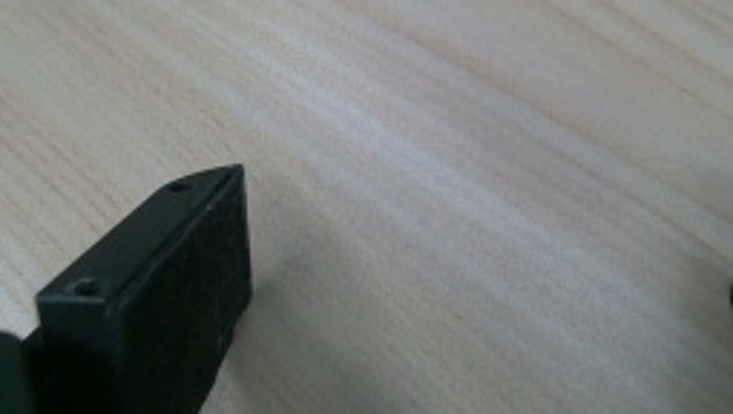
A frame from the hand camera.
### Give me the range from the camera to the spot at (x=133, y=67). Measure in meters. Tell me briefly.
About 0.130 m from the camera.

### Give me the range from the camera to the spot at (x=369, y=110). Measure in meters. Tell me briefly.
About 0.121 m from the camera.

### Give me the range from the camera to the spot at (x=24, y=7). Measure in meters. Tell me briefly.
About 0.140 m from the camera.

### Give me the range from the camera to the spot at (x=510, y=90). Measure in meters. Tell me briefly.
About 0.120 m from the camera.

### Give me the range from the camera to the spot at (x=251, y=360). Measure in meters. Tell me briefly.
About 0.105 m from the camera.

